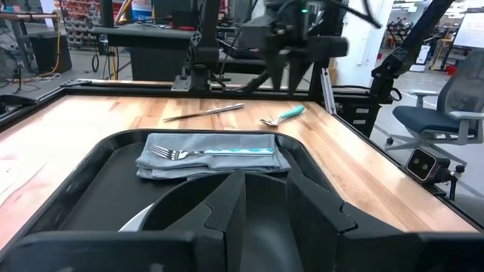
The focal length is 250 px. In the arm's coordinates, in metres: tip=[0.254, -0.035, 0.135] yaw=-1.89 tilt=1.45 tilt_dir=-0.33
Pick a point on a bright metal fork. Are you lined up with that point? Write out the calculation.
Bright metal fork: at (175, 153)
Where the gripper would land, going straight down: below the picture
Gap right in the picture: about -0.112 m
Gap up in the picture: about 0.263 m
Picture right, in the arm's axes = (cos(yaw), sin(yaw)) = (cos(-1.89), sin(-1.89)) = (-0.314, -0.949)
Picture up, in the arm's axes = (-sin(yaw), cos(yaw)) = (0.949, -0.314)
Move = gap right * picture right + gap up * picture up = -0.112 * (-0.314, -0.949) + 0.263 * (0.949, -0.314) = (0.285, 0.024) m
Goal = tip + move = (0.254, -0.035) + (0.285, 0.024) = (0.539, -0.011) m
Distance to move = sqrt(0.285^2 + 0.024^2) = 0.286 m
Lined up (within 0.02 m)? 0.286 >= 0.02, so no
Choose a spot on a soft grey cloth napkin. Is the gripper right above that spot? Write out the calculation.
Soft grey cloth napkin: at (212, 154)
Where the gripper would land, going straight down: below the picture
Gap right in the picture: about -0.051 m
Gap up in the picture: about 0.258 m
Picture right, in the arm's axes = (cos(yaw), sin(yaw)) = (cos(-1.89), sin(-1.89)) = (-0.314, -0.949)
Picture up, in the arm's axes = (-sin(yaw), cos(yaw)) = (0.949, -0.314)
Move = gap right * picture right + gap up * picture up = -0.051 * (-0.314, -0.949) + 0.258 * (0.949, -0.314) = (0.261, -0.033) m
Goal = tip + move = (0.254, -0.035) + (0.261, -0.033) = (0.515, -0.068) m
Distance to move = sqrt(0.261^2 + (-0.033)^2) = 0.263 m
Lined up (within 0.02 m)? 0.263 >= 0.02, so no
